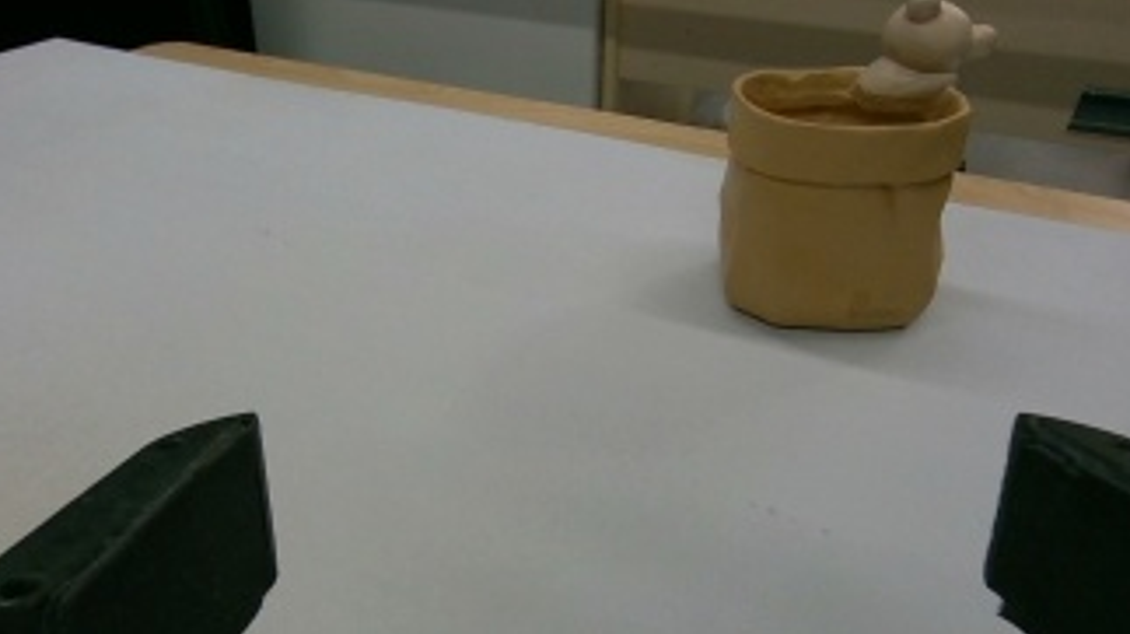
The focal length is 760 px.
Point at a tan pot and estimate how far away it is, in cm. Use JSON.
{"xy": [834, 190], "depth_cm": 23.9}
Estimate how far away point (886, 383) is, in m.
0.253
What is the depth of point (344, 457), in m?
0.225
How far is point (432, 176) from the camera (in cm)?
38.2
